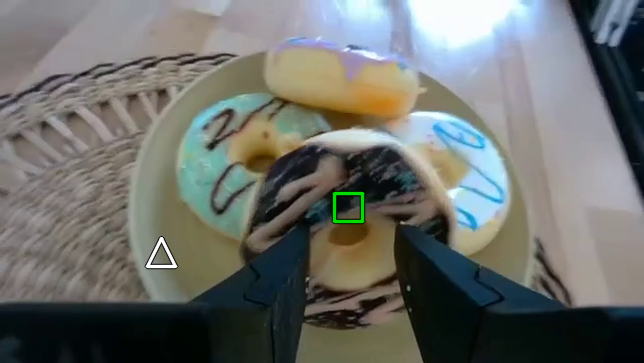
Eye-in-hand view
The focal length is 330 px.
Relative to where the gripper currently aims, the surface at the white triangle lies 3 inches left and 1 inch down.
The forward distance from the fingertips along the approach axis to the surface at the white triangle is 1 inch.
